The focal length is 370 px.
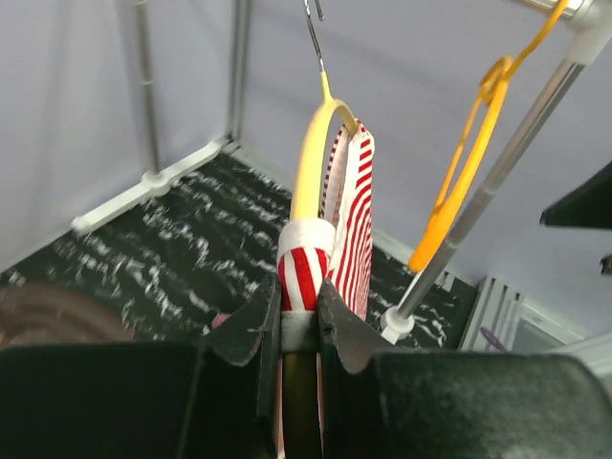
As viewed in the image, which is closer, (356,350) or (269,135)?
(356,350)

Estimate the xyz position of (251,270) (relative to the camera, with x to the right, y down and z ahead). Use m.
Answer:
(-0.109, 0.073, 0.734)

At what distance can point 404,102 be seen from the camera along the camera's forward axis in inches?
28.17

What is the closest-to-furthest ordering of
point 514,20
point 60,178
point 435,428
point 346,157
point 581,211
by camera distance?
1. point 435,428
2. point 346,157
3. point 581,211
4. point 514,20
5. point 60,178

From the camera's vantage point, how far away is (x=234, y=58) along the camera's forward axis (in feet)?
2.757

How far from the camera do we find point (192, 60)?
0.750 m

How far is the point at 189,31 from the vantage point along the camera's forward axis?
70.3 cm

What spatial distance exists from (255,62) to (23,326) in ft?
2.218

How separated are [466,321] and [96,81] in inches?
31.91

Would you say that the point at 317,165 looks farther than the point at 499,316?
No

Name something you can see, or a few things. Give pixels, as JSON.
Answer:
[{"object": "yellow hanger", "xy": [307, 173]}]

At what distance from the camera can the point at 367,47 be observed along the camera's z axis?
68.9cm

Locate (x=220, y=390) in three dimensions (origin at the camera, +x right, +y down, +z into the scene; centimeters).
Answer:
(-1.1, 1.9, 4.5)

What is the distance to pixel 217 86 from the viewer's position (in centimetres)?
86.2

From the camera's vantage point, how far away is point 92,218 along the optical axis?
0.711 metres

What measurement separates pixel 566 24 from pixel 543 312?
676 mm

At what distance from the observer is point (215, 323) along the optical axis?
649 millimetres

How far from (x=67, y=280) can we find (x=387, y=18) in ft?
2.362
